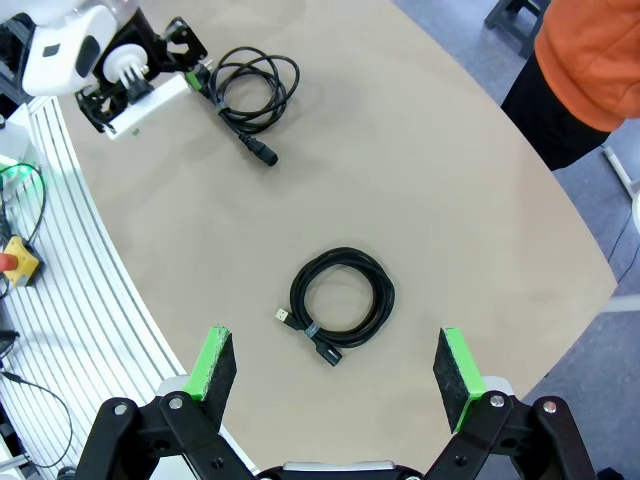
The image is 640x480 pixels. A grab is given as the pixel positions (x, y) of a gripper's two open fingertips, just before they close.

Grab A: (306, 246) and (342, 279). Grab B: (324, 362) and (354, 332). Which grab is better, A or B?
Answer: A

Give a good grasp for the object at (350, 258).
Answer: [[304, 254], [324, 281]]

